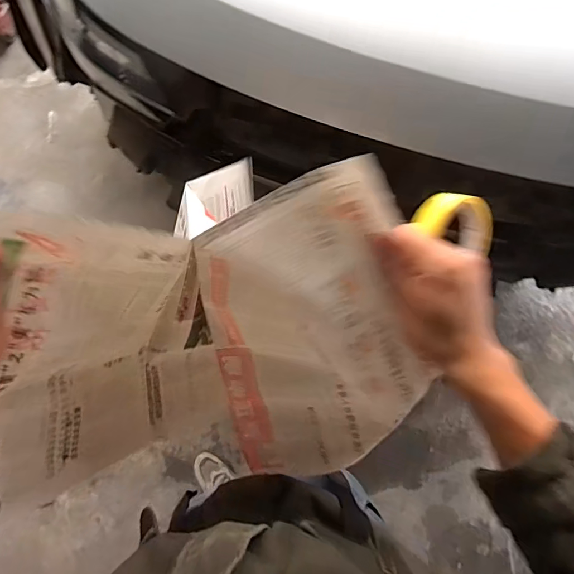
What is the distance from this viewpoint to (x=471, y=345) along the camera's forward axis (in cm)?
36.0

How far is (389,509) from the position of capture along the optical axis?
141.5cm

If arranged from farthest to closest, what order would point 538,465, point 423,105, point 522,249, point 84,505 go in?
point 84,505 → point 522,249 → point 423,105 → point 538,465

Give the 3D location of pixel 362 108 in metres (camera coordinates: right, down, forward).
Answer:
(0.141, -0.347, 0.836)

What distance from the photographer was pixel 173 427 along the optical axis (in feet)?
2.09

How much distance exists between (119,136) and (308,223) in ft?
2.58

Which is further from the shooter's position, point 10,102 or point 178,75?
point 10,102

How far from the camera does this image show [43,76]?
1.59 m

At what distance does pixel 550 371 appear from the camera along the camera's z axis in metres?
1.56

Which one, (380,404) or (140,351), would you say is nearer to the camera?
(380,404)

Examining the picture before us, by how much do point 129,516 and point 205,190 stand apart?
1.17 meters

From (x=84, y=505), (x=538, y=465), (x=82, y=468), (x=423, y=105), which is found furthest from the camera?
(x=84, y=505)

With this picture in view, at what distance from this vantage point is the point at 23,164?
1520 mm

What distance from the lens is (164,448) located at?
136.5 cm

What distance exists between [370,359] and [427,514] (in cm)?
119.9

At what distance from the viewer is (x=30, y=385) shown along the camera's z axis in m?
0.42

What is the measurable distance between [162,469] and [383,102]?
117.0 centimetres

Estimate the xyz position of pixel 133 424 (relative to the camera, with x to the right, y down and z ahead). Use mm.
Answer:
(-196, 170, 556)

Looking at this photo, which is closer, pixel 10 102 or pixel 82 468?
pixel 82 468

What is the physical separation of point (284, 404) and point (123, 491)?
1.04 metres

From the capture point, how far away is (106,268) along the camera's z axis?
37.2 centimetres

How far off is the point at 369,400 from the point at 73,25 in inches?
31.04

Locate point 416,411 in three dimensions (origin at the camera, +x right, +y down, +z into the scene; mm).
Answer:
(390, 377, 1466)
